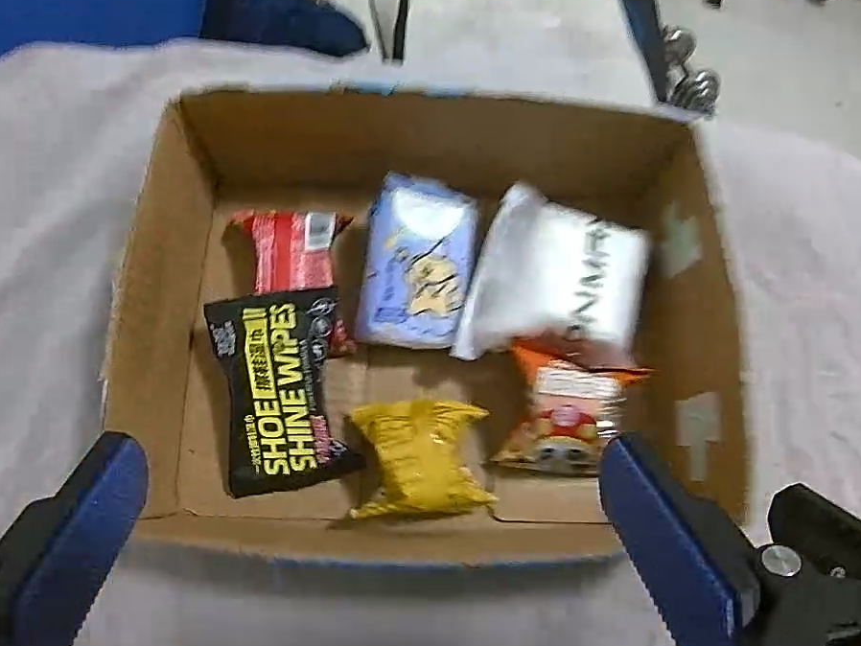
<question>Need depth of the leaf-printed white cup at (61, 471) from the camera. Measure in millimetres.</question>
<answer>Not in this picture.</answer>
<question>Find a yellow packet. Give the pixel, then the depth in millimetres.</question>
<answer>(419, 456), 304 mm</answer>
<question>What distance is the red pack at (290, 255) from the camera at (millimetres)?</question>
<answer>368 mm.</answer>
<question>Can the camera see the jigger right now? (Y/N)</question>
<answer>N.</answer>
